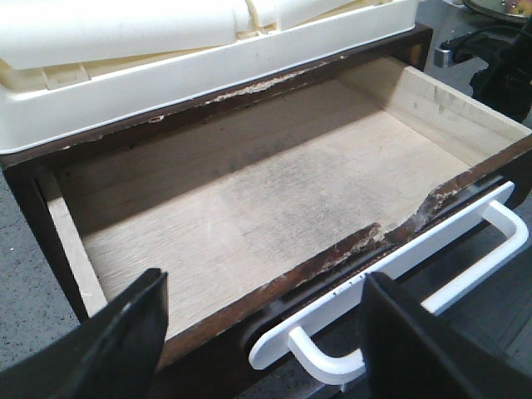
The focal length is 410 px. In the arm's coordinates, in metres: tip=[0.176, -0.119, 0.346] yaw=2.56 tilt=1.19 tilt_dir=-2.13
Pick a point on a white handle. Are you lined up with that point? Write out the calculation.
White handle: at (460, 283)
Going straight down, the gripper lands: below the image
Error right in the image: about 0.103 m
Error up in the image: about 0.064 m
Image right, in the arm's axes = (cos(yaw), sin(yaw)) = (cos(2.56), sin(2.56)) = (-0.836, 0.549)
Image up, in the arm's axes = (-sin(yaw), cos(yaw)) = (-0.549, -0.836)
Move = error right * image right + error up * image up = 0.103 * (-0.836, 0.549) + 0.064 * (-0.549, -0.836) = (-0.121, 0.003) m
Target = tip + move = (0.176, -0.119) + (-0.121, 0.003) = (0.055, -0.116) m
Length of the move = sqrt((-0.121)^2 + 0.003^2) = 0.121 m
Lined up (within 0.02 m)? 0.121 >= 0.02, so no
